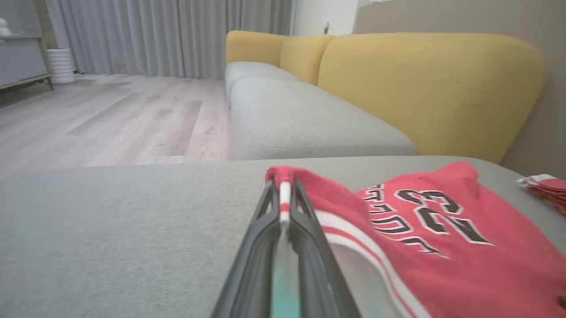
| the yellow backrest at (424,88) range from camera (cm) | 72.2 |
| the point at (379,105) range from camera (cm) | 93.0 |
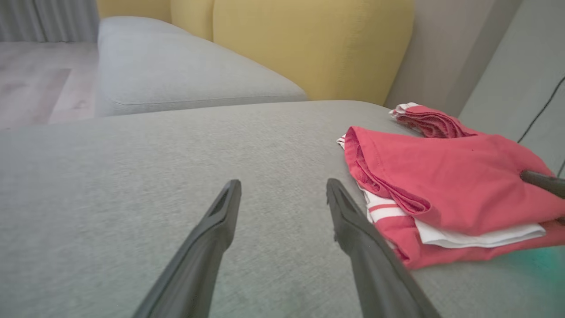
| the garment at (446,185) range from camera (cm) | 20.3 |
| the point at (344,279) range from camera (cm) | 13.8 |
